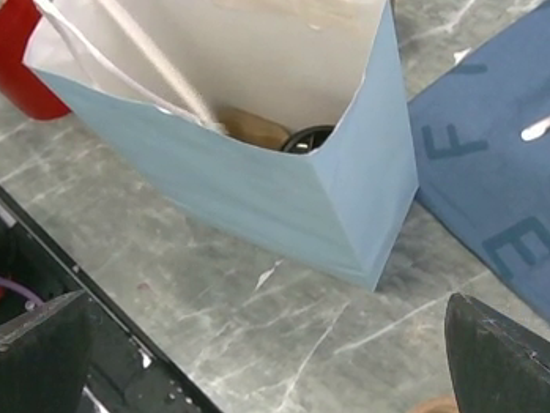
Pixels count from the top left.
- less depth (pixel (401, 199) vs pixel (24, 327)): Pixel (24, 327)
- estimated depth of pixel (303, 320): 0.56 metres
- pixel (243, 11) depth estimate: 0.44 metres
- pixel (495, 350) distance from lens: 0.11 metres
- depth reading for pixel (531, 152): 0.57 metres
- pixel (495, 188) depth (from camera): 0.56 metres
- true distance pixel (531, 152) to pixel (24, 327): 0.54 metres
